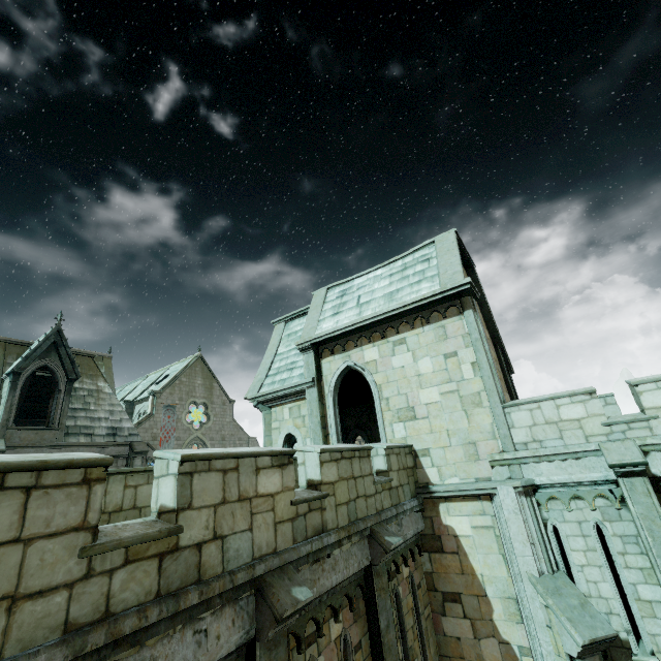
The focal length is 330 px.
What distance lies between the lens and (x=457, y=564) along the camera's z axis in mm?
8945

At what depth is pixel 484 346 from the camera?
9.98 metres

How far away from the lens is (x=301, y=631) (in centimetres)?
514

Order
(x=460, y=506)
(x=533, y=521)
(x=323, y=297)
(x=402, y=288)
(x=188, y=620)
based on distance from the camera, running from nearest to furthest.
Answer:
(x=188, y=620) < (x=533, y=521) < (x=460, y=506) < (x=402, y=288) < (x=323, y=297)

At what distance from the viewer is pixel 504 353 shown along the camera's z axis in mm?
14703

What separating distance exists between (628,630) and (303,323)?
13.9m

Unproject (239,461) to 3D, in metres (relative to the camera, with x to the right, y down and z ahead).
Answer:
(-1.36, 1.94, 4.92)

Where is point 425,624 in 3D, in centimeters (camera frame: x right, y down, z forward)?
(237, 738, 830)

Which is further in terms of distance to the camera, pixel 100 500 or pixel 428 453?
pixel 428 453

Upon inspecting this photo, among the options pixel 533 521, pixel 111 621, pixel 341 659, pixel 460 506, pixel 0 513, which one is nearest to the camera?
pixel 0 513

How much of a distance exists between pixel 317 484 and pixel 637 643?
788 cm

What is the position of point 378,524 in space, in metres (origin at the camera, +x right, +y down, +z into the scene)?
(1.06, 4.27, 7.29)

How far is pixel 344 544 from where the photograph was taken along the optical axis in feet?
20.2

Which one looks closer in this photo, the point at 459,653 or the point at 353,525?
the point at 353,525

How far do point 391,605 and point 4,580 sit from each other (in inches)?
272

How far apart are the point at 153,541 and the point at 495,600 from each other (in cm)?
884

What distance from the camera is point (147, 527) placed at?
12.4 feet

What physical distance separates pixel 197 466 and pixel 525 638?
907 cm

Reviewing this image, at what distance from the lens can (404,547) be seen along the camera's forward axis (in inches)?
336

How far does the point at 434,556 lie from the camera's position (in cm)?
930

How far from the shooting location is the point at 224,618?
4043 mm

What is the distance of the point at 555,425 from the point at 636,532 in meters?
2.58

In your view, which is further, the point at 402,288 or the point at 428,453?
the point at 402,288
